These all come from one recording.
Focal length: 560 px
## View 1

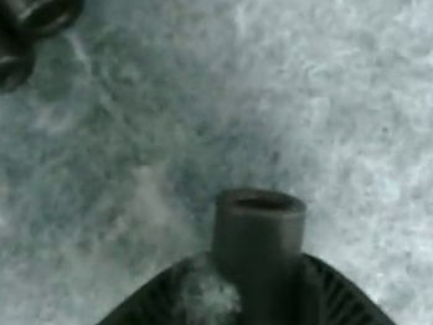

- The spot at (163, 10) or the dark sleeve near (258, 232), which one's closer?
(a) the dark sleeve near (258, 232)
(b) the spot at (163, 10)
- a
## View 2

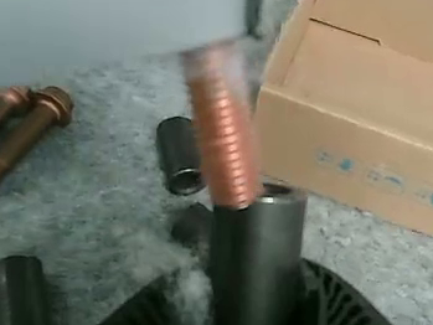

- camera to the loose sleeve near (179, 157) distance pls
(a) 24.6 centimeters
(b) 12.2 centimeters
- a
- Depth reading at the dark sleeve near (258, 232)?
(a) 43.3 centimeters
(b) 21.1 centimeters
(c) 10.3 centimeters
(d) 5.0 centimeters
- c
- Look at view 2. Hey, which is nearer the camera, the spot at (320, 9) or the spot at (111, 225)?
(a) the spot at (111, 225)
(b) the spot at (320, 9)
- a
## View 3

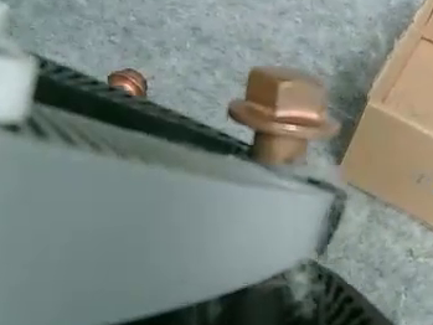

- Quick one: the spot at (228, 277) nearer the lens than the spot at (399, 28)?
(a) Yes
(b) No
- a
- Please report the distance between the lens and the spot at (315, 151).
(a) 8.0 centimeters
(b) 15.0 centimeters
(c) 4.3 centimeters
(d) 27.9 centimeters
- d
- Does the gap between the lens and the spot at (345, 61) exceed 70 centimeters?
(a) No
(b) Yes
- a
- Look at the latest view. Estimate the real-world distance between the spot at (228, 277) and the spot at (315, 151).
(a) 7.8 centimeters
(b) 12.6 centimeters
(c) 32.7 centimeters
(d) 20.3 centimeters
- d
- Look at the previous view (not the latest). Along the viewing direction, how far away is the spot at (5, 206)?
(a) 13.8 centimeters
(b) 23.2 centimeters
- b
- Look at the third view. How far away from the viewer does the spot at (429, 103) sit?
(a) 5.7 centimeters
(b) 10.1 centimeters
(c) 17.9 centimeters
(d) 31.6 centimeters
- d
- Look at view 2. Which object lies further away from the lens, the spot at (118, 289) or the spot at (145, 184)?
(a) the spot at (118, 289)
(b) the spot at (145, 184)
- b
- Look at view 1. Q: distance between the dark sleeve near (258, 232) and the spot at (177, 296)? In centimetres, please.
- 2.0 centimeters
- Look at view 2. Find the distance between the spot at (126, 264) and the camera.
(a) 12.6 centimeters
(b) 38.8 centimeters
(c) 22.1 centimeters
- c
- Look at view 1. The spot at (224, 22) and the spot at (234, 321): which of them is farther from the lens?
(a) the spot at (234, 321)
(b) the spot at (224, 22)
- b
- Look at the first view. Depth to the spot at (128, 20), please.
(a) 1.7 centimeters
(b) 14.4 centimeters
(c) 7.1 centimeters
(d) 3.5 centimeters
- b
